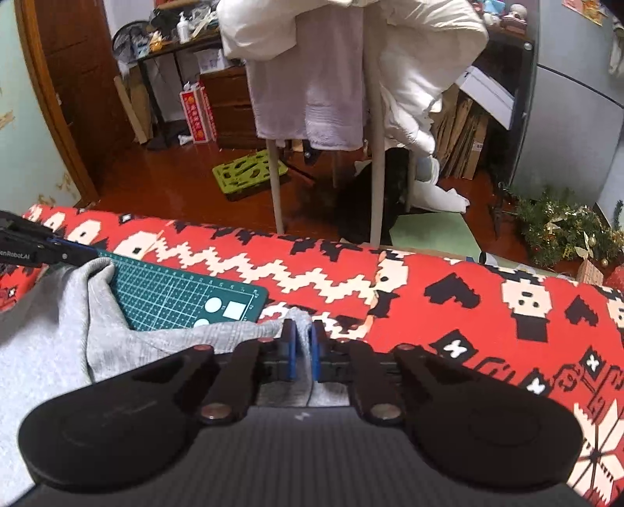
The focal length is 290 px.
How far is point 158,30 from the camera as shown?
1234 mm

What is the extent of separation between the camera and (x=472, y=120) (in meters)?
0.962

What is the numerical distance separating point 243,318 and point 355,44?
50.6 cm

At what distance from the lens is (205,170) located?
1.477 meters

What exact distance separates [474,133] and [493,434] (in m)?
1.322

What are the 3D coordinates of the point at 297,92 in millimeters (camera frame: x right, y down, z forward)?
(-8, -350, 549)

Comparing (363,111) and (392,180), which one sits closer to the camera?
(363,111)

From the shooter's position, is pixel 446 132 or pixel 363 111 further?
pixel 446 132

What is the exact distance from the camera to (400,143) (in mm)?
582

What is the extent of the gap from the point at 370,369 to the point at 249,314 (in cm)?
13.6

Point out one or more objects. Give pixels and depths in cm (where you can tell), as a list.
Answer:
- tinsel wreath (557, 230)
- grey garment (58, 332): 18.9 cm
- lime-green plastic board (249, 172): 125.6 cm
- drying rack (374, 156): 60.7 cm
- red patterned cover (448, 312): 18.0 cm

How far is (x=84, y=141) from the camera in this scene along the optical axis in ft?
5.521

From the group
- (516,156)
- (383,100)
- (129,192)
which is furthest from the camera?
(129,192)

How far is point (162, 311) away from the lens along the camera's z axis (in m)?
0.209

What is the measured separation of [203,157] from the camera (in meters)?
1.606

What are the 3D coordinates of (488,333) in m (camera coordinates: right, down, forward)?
(0.128, 0.053, 0.162)

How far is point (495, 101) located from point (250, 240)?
116.0 centimetres

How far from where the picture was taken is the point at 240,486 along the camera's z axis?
0.035 metres
